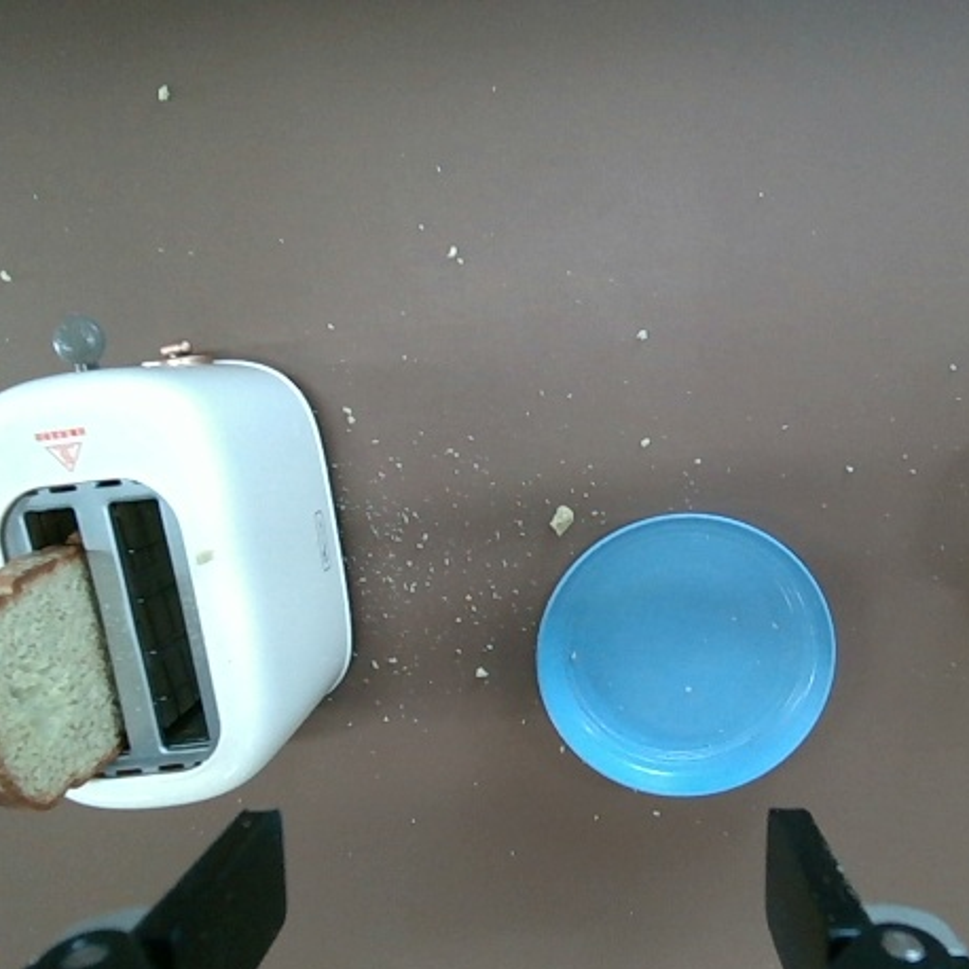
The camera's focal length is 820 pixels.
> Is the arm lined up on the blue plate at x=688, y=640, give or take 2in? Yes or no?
no
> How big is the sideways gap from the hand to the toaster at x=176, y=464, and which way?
left: 7.0in
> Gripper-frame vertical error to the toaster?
up: 2.7in
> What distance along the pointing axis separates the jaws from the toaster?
8.8in
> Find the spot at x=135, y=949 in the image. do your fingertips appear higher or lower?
higher
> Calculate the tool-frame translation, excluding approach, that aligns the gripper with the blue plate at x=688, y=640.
right: 3.3in / down: 2.2in
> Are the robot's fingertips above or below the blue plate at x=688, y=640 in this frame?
below
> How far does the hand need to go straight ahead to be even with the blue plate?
15.4in
